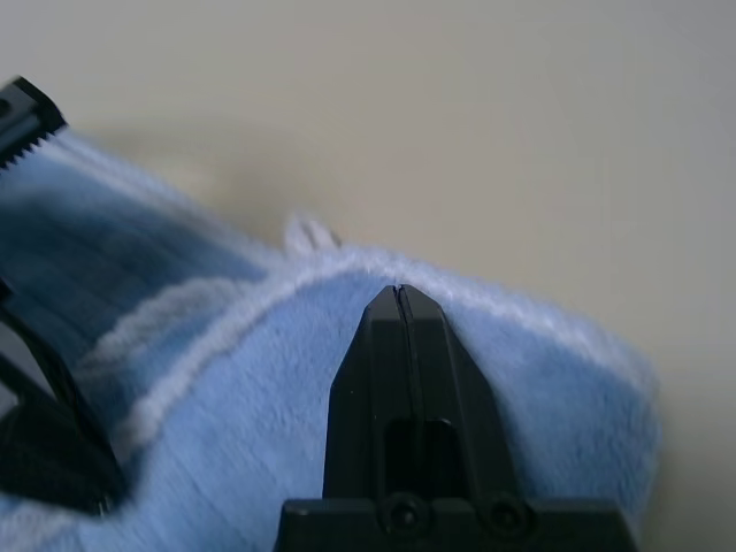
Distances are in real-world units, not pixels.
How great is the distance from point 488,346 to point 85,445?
101 mm

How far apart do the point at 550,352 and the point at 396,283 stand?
0.144 feet

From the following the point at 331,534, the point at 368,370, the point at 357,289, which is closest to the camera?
the point at 331,534

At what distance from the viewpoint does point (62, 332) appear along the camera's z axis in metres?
0.13

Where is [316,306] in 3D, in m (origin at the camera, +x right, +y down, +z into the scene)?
(-0.013, 0.009, 0.131)

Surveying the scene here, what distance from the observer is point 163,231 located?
152 mm

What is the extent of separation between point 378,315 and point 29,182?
0.16 meters

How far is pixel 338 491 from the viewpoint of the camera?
2.86 inches

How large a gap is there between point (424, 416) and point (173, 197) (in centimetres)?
12.6

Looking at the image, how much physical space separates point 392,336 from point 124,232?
0.10 m

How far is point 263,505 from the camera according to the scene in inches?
4.29

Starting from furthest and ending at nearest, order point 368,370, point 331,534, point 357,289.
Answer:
1. point 357,289
2. point 368,370
3. point 331,534

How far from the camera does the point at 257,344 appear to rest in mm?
129

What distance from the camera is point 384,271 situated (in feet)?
0.43

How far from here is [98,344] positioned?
130mm

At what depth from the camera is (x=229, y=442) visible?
0.12 meters

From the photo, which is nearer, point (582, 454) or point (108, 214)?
point (582, 454)

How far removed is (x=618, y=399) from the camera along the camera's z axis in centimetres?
10.7

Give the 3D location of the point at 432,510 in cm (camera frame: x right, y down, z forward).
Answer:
(1.0, 3.3, 6.3)

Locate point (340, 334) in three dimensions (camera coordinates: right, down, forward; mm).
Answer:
(-6, 16, 126)

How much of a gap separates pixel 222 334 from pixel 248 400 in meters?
0.02

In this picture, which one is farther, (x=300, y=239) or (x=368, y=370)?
(x=300, y=239)
